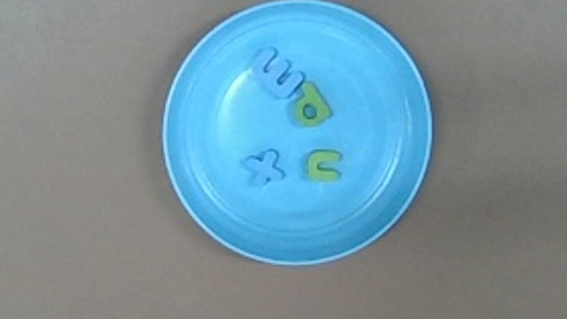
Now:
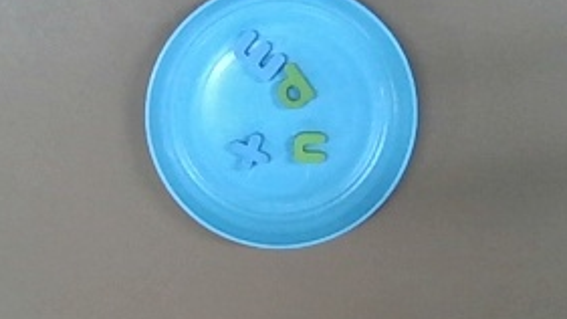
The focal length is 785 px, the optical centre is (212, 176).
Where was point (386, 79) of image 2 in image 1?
[401, 100]
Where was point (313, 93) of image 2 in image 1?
[329, 112]
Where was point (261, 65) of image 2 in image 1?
[278, 83]
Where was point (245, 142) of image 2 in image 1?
[260, 158]
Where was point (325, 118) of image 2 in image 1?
[340, 136]
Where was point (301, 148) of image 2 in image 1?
[315, 166]
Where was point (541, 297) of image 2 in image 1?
out of view
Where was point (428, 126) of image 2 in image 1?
[440, 147]
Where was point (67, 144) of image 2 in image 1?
[82, 154]
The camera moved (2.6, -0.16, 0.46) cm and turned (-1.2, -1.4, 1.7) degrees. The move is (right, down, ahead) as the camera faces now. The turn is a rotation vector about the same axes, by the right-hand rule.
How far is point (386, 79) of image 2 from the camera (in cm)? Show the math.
Match in image 1: (401, 100)
Lens distortion: small
Without the rotation = (401, 100) rotated by (1.2, 1.4, -1.7) degrees = (419, 77)
Parallax in x = 419 - 386 = 33 px
Pixels from centre = 419 - 212 = 207 px
Depth = (focal length × move right - pixels from centre × move ahead) / parallax = (785 × 2.6 - 207 × 0.46) / 33 = (2041 - 95.22) / 33 = 1945.78 / 33 = 59.0 cm
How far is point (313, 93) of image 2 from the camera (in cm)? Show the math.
Match in image 1: (329, 112)
Lens distortion: small
Without the rotation = (329, 112) rotated by (1.2, 1.4, -1.7) degrees = (347, 91)
Parallax in x = 347 - 313 = 34 px
Pixels from centre = 347 - 212 = 135 px
Depth = (focal length × move right - pixels from centre × move ahead) / parallax = (785 × 2.6 - 135 × 0.46) / 34 = (2041 - 62.1) / 34 = 1978.9 / 34 = 58.2 cm
